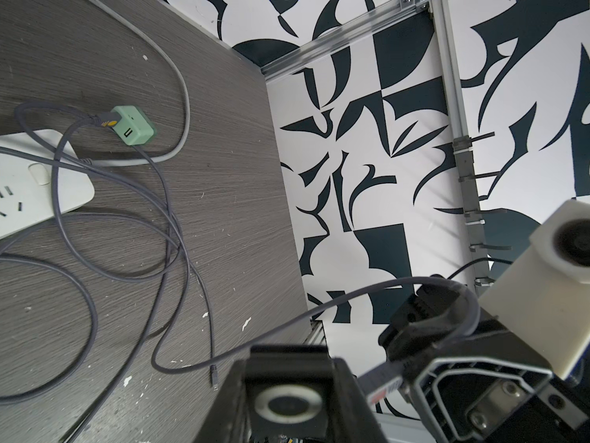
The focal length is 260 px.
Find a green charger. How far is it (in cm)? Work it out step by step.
Pixel: (134, 126)
Edge pixels: (118, 135), (144, 113)
Span in pixels = sqrt((144 - 118)^2 + (135 - 113)^2) = 34 px
Actual span: about 4.4 cm
Depth = focal length * actual span / span in pixels = 260 * 4.4 / 34 = 33.6 cm
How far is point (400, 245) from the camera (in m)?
0.720
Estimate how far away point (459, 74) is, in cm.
59.3
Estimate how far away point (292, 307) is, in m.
0.710
